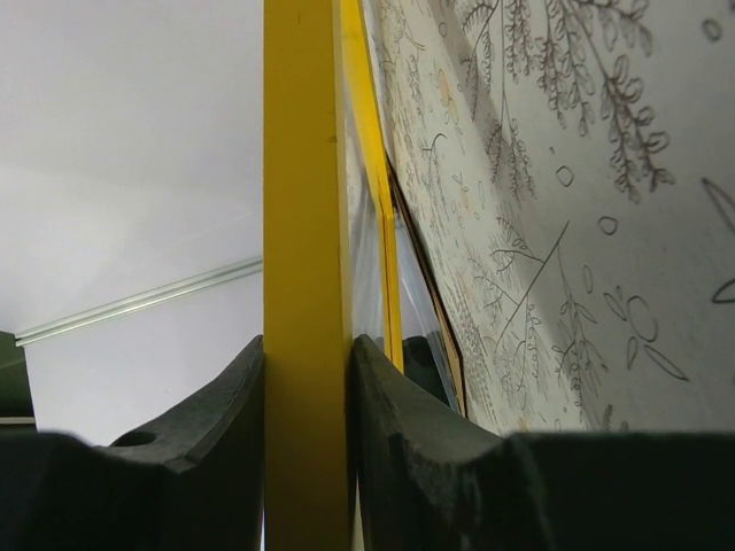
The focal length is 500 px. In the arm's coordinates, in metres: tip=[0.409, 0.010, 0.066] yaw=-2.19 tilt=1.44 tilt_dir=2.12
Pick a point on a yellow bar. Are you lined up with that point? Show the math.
Yellow bar: pixel (304, 194)
Where the gripper would land if it went straight down: (524, 282)
Error right in the image ≈ -0.046 m
Error up in the image ≈ 0.010 m
Image right, in the arm's axes = (cos(yaw), sin(yaw)) = (cos(-2.19), sin(-2.19)) = (-0.580, -0.814)
Image up, in the arm's axes = (-sin(yaw), cos(yaw)) = (0.814, -0.580)
Move = error right × image right + error up × image up = -0.046 × (-0.580, -0.814) + 0.010 × (0.814, -0.580) = (0.035, 0.032) m
New position = tip + move = (0.409, 0.010) + (0.035, 0.032) = (0.444, 0.042) m
Distance to move = √(0.035² + 0.032²) = 0.047 m
Lined up (within 0.02 m)? 0.047 ≥ 0.02, so no
